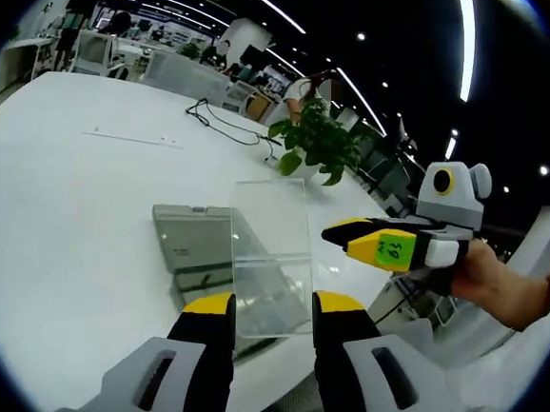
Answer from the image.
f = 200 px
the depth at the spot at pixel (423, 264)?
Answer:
Its depth is about 10.2cm.
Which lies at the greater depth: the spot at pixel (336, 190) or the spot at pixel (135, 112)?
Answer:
The spot at pixel (336, 190) lies farther out.
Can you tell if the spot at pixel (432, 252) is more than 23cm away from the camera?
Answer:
nope
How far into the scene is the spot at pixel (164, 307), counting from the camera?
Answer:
18.9cm.
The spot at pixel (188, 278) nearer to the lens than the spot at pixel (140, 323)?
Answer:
nope
